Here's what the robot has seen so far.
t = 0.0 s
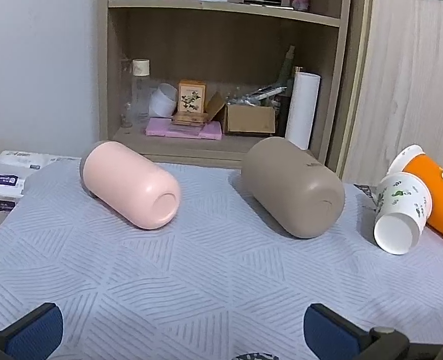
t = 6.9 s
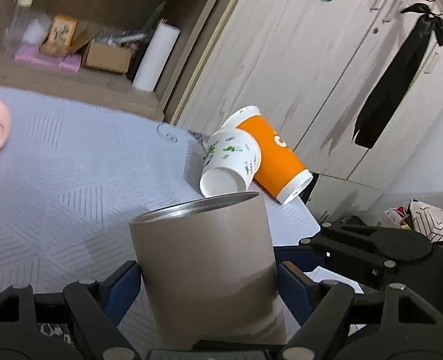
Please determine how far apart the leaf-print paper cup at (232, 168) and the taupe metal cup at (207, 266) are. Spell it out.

Twenty-one centimetres.

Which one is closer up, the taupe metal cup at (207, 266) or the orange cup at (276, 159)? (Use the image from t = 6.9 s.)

The taupe metal cup.

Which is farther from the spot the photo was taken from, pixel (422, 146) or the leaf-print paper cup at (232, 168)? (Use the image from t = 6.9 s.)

Pixel (422, 146).

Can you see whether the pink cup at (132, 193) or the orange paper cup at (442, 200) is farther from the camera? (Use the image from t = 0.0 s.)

The orange paper cup.

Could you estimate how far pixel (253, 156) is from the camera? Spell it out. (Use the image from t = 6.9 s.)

Thirty-seven centimetres.

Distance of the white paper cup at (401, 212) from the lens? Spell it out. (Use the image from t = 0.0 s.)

Thirty-six centimetres.

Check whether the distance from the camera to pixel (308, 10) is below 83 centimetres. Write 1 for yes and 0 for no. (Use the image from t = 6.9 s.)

1

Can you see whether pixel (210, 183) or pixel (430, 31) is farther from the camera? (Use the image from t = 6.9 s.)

Pixel (430, 31).

